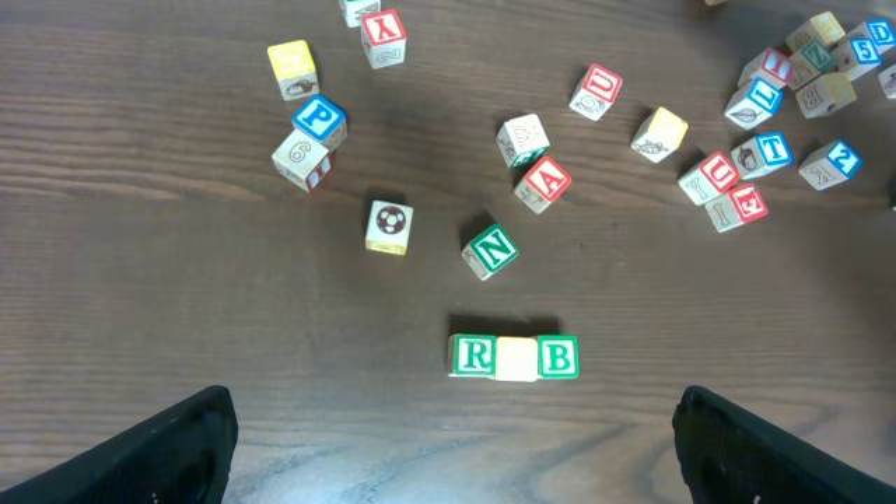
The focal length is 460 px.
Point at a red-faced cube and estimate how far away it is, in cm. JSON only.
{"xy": [546, 181], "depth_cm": 35.7}
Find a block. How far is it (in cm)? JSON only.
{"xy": [290, 55], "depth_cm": 34.7}
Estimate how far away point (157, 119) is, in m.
0.349
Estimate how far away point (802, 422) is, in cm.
37.6
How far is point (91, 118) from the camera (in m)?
0.341
